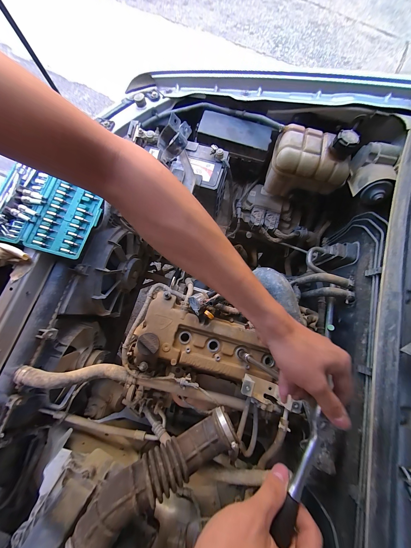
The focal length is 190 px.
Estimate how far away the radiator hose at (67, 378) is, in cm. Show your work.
Edges: (12, 378), (131, 375)
Physical span ≈ 29.7 cm
Apparent span = √((131 − 12)² + (378 − 375)²) = 119 px
Depth = focal length × physical span / apparent span = 190 × 29.7 / 119 = 47.4 cm
